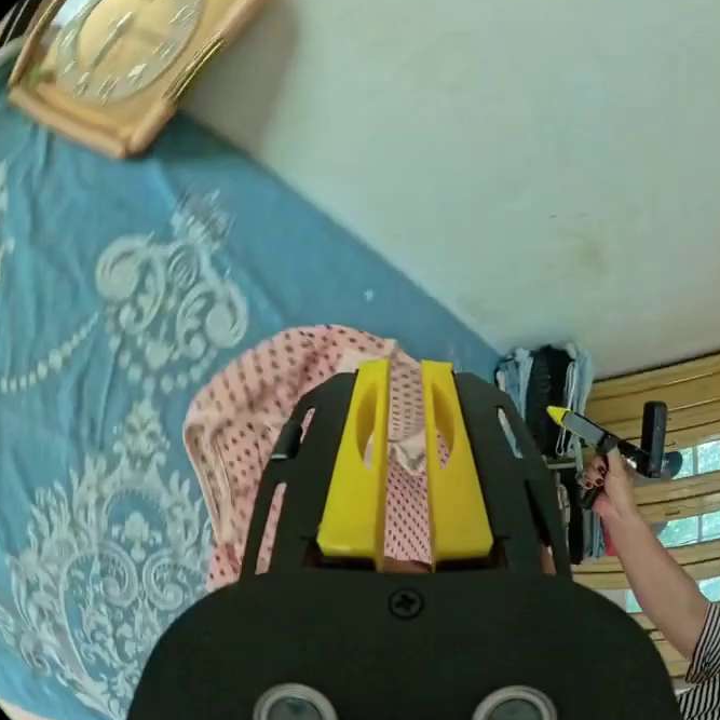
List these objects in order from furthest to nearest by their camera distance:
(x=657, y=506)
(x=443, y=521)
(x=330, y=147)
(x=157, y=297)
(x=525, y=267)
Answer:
(x=657, y=506)
(x=525, y=267)
(x=330, y=147)
(x=157, y=297)
(x=443, y=521)

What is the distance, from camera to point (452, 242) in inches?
25.61

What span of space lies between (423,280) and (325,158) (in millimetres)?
403

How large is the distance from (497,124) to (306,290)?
43.4 centimetres

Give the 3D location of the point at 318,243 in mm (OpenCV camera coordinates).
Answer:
(-82, -222, 560)

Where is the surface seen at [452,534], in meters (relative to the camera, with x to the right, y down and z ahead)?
(0.020, 0.040, 0.060)

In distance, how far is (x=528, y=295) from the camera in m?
0.79

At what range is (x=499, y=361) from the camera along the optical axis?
3.619 feet

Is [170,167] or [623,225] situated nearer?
[170,167]

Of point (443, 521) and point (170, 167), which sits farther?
point (170, 167)

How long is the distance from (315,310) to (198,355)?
0.715 ft

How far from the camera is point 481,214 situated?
1.851 feet

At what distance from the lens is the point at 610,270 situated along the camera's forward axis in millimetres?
628

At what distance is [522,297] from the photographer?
0.80 metres

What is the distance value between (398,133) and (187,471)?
0.59m

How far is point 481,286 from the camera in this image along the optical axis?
784 mm

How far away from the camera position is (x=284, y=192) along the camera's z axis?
1.709 feet

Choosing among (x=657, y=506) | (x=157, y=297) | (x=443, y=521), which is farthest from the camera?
(x=657, y=506)

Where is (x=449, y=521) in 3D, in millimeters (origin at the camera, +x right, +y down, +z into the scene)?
(20, 38, 63)

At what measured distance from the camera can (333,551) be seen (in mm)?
61

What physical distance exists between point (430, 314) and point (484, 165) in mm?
411

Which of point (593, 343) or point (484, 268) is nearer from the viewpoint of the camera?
point (484, 268)

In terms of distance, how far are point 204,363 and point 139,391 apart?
0.304 feet
